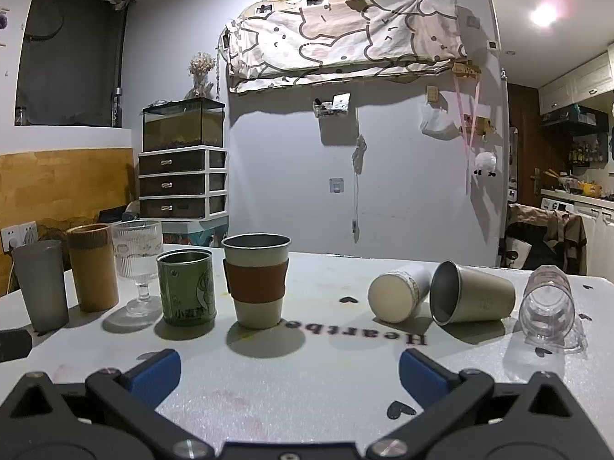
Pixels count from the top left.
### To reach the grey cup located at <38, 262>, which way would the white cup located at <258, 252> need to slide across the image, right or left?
left

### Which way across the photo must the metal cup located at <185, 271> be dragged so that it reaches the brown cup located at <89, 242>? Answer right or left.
left

